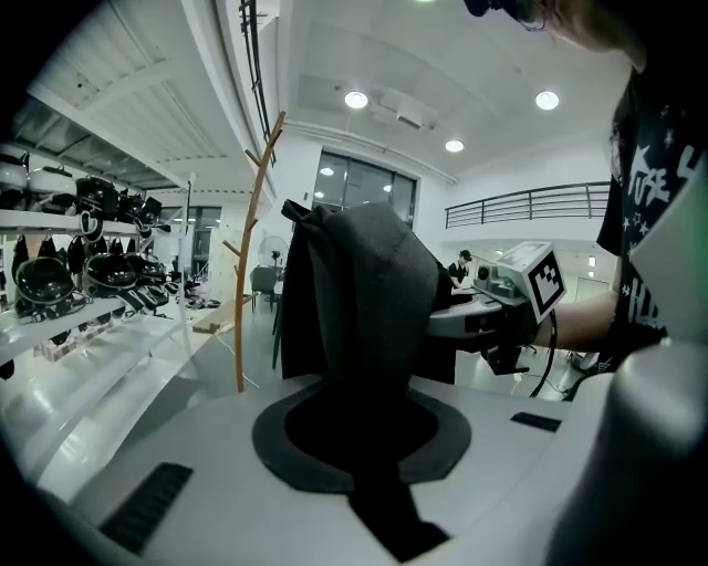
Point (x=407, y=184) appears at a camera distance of 5.56 m.
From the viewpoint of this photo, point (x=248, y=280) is 4.09 m away.
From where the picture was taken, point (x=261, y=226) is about 4.12 m away.
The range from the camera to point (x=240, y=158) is 1.91 m.
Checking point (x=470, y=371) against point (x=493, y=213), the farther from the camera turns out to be point (x=493, y=213).
